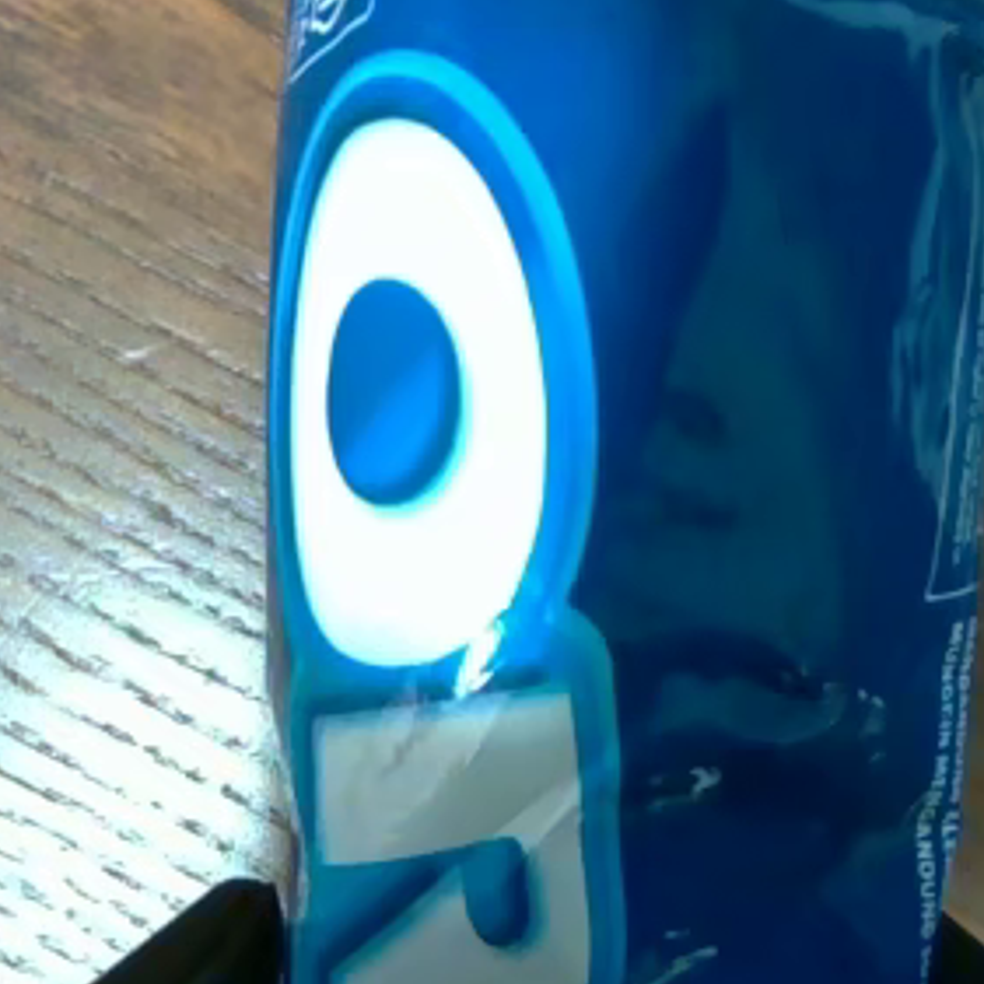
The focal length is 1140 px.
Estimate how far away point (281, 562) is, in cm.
6.7
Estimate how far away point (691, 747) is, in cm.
6.1
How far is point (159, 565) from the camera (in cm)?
9.9
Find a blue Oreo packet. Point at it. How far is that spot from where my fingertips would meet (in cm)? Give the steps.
Where the fingertips would meet: pixel (546, 943), depth ≈ 9.5 cm
Blue Oreo packet: pixel (656, 113), depth ≈ 5.6 cm
Ahead = object depth - fingertip depth = 5.6 - 9.5 = -3.9 cm
Right of the fingertips ≈ 0.6 cm
Down from the fingertips ≈ -5.5 cm
Distance = √(ahead² + right² + down²) = √((-3.9)² + 0.6² + (-5.5)²) = 6.8 cm
